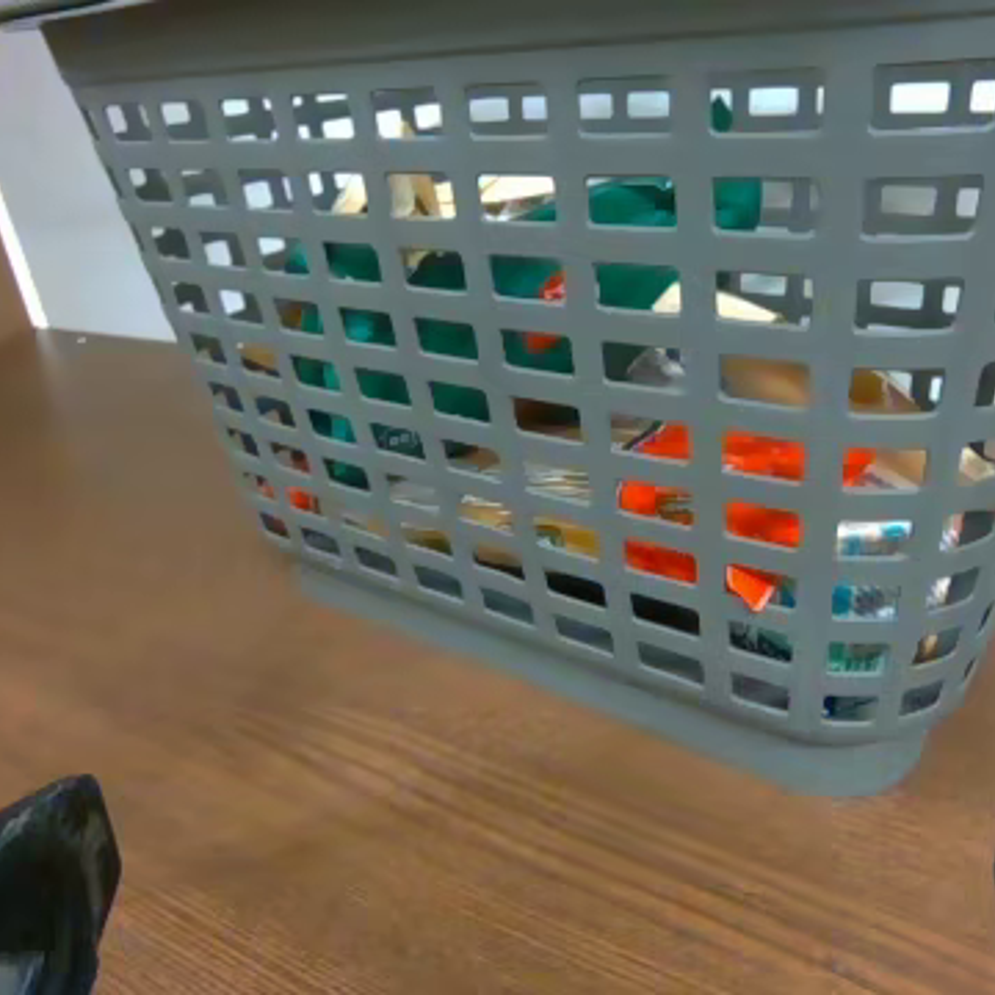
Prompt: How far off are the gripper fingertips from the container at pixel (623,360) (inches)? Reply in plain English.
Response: Straight-line range from the fingertips to the container at pixel (623,360): 7.5 in.

